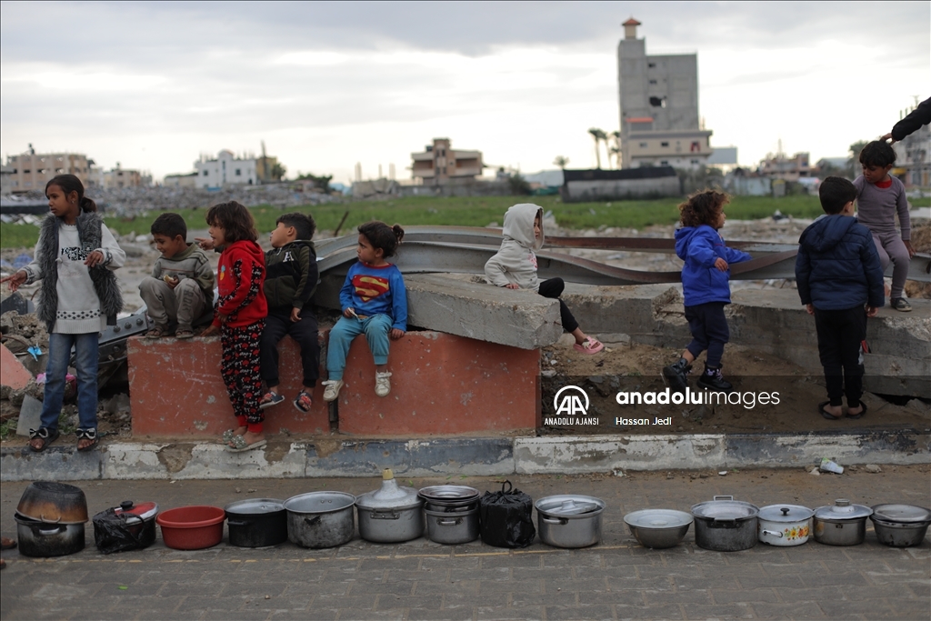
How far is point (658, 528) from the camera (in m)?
4.47
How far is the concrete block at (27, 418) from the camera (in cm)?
643.0
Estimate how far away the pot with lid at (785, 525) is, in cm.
444.5
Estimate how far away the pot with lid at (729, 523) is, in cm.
443.0
